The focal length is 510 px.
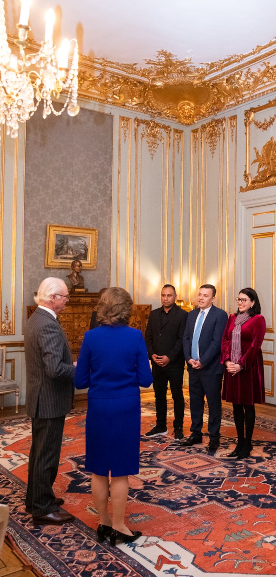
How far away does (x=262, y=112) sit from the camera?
7.48 m

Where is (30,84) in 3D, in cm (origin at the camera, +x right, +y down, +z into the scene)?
(-105, -200, 499)

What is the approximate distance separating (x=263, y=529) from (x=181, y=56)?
240 inches

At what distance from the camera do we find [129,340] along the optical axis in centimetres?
286

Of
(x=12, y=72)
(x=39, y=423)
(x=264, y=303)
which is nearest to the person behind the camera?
(x=39, y=423)

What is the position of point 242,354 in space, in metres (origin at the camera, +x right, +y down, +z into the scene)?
(0.94, 0.60, 4.62)

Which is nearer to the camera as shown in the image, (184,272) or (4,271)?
(4,271)

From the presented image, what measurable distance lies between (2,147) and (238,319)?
4127 millimetres

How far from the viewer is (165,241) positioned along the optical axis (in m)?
8.59

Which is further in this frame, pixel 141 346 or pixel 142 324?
pixel 142 324

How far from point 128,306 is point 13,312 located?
4.36 metres

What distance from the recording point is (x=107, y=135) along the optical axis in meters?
7.93

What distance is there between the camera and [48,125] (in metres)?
7.31

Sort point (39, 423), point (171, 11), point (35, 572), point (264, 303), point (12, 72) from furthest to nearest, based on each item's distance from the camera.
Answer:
point (264, 303)
point (171, 11)
point (12, 72)
point (39, 423)
point (35, 572)

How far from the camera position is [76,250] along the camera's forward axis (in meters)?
7.57

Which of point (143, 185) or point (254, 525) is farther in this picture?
point (143, 185)

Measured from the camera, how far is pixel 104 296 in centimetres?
289

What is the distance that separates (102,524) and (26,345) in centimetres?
120

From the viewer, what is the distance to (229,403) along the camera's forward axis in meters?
7.46

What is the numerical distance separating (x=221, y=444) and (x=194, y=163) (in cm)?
518

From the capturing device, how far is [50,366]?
3.13 metres

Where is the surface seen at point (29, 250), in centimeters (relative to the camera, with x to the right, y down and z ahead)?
(-152, -53, 713)

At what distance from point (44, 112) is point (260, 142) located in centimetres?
407
